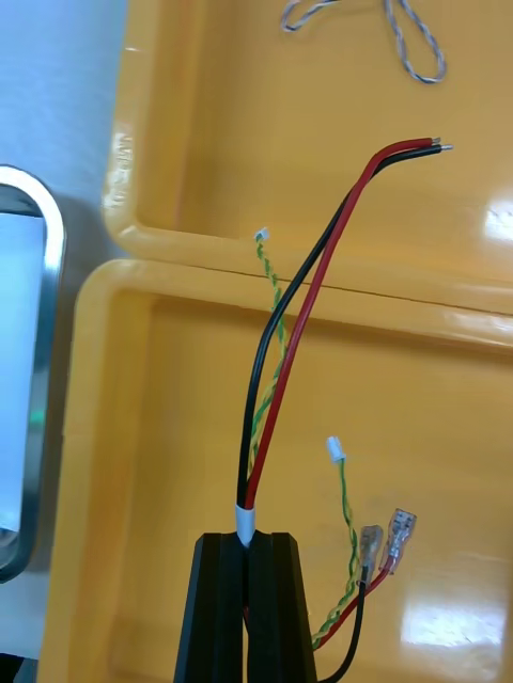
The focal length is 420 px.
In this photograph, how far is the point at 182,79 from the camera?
24.0 cm

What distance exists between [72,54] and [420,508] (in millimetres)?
361

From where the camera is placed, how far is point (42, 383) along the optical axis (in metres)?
0.25

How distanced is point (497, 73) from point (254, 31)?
144 mm

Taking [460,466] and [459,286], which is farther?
[460,466]

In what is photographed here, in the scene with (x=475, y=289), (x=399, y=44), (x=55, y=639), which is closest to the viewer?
(x=475, y=289)

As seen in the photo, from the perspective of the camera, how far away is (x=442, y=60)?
0.24 metres

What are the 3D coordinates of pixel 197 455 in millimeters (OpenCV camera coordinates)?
(-33, 74, 275)

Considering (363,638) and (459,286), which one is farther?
(363,638)

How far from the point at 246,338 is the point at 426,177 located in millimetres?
146

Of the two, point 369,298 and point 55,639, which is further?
point 55,639

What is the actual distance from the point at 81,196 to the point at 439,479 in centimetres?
29.1

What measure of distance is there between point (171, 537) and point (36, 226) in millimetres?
221

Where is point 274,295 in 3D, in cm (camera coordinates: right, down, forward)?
(1.3, -2.2, 19.8)

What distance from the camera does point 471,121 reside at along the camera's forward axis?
247 mm

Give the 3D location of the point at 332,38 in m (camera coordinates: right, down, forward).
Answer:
(0.051, -0.179, 0.247)

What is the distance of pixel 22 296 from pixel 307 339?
18.5 centimetres

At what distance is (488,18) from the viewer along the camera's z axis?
0.24 metres

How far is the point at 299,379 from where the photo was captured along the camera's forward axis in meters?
0.27

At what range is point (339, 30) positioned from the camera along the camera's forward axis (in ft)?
0.81

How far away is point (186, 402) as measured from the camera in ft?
0.89

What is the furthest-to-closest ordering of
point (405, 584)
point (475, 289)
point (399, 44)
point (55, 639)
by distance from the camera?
point (405, 584) → point (399, 44) → point (55, 639) → point (475, 289)

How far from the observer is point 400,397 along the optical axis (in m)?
0.27
